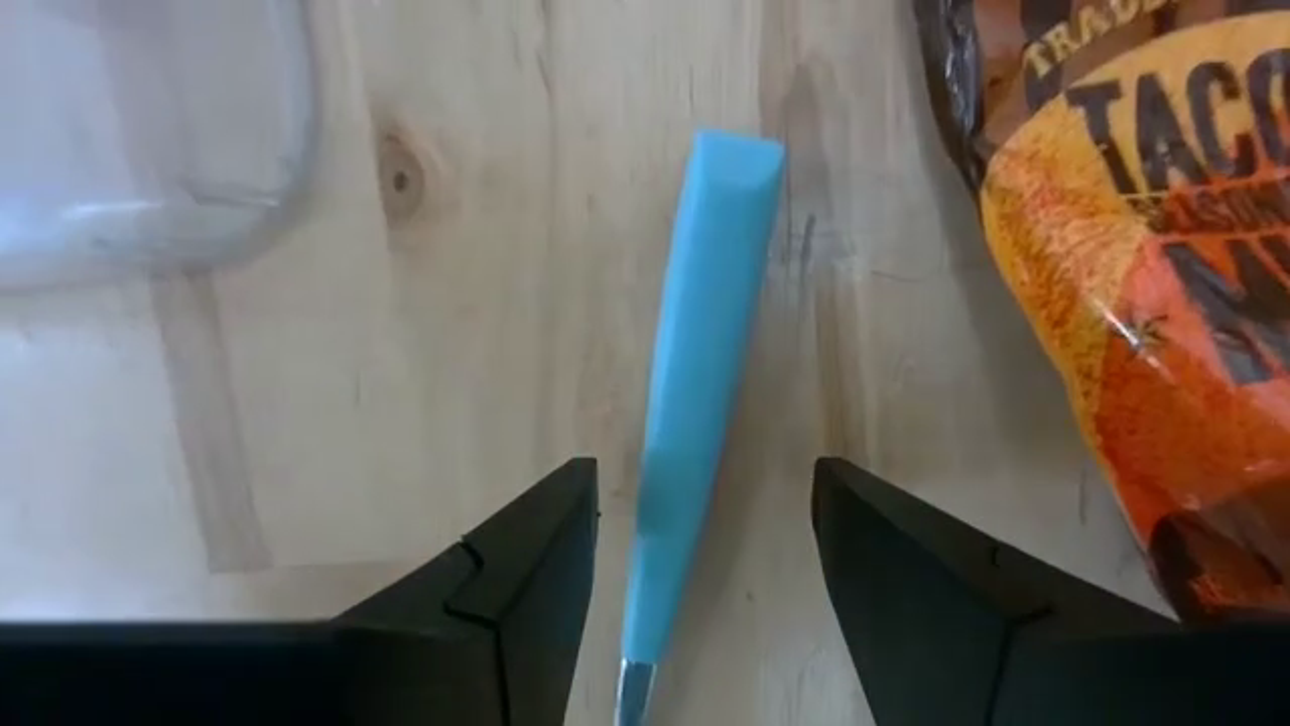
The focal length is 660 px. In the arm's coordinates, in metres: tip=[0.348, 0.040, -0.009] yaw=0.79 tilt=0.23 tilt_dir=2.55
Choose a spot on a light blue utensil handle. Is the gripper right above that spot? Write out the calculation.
Light blue utensil handle: pixel (696, 343)
Spot straight below the gripper: (711, 482)
Error right in the image: about -0.002 m
Error up in the image: about 0.023 m
Image right, in the arm's axes = (cos(yaw), sin(yaw)) = (cos(0.79), sin(0.79)) = (0.704, 0.710)
Image up, in the arm's axes = (-sin(yaw), cos(yaw)) = (-0.710, 0.704)
Move = error right * image right + error up * image up = -0.002 * (0.704, 0.710) + 0.023 * (-0.710, 0.704) = (-0.018, 0.015) m
New position = tip + move = (0.348, 0.040) + (-0.018, 0.015) = (0.330, 0.055) m
Distance to move = sqrt((-0.018)^2 + 0.015^2) = 0.023 m
Lined up (within 0.02 m)? 0.023 >= 0.02, so no
